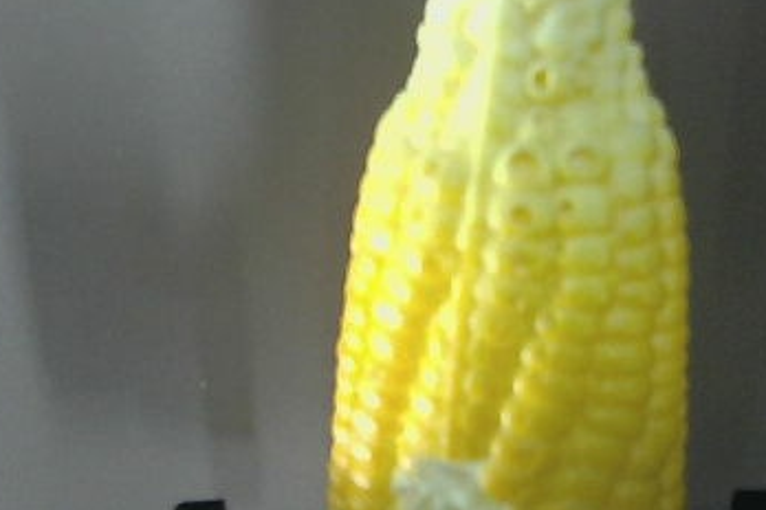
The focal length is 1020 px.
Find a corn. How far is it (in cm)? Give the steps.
Location: (505, 508)
Edge pixels: (350, 260), (686, 280)
Span in pixels = sqrt((686 - 350)^2 + (280 - 260)^2) = 337 px
Actual span: about 4.0 cm
Depth = focal length * actual span / span in pixels = 1020 * 4.0 / 337 = 12.1 cm
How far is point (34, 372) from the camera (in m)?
0.162
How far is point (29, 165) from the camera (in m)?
0.152
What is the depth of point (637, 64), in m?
0.118
